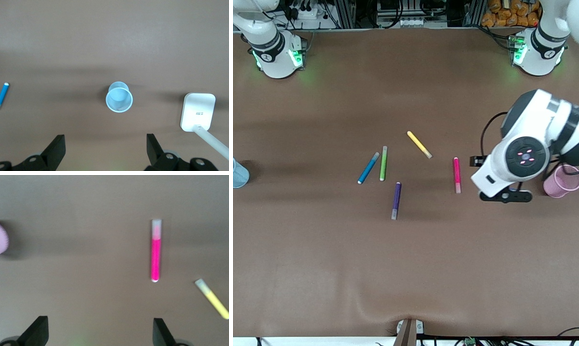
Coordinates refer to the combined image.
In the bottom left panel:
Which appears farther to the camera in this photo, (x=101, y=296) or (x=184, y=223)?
(x=101, y=296)

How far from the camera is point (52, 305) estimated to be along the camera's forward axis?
453mm

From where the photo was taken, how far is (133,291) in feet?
1.334

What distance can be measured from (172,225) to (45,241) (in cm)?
25.1

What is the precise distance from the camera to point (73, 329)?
492 millimetres

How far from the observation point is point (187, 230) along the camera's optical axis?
1.068ft

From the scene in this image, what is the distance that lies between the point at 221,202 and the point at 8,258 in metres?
0.439

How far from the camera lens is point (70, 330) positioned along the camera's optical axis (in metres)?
0.496

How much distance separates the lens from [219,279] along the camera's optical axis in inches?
14.58

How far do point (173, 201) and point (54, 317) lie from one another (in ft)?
1.322

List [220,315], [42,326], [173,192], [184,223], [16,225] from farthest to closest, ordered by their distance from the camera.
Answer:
1. [220,315]
2. [16,225]
3. [184,223]
4. [173,192]
5. [42,326]

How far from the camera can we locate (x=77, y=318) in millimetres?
468

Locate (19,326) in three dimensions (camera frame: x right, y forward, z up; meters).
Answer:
(-0.274, 0.507, -0.191)

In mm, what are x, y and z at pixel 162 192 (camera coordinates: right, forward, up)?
(80, 297, 114)

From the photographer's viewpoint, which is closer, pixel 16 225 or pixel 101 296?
pixel 16 225

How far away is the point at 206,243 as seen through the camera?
335 mm

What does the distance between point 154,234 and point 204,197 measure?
0.099 meters

